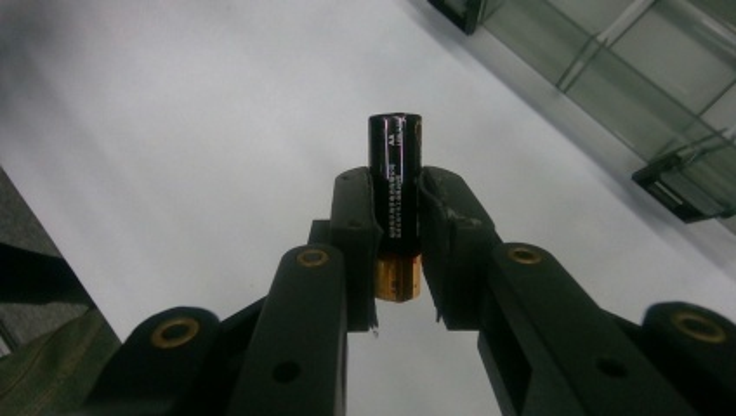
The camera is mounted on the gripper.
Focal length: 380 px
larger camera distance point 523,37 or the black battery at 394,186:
point 523,37
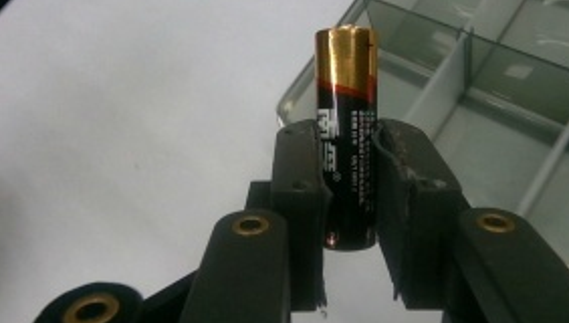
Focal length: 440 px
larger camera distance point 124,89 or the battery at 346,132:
point 124,89
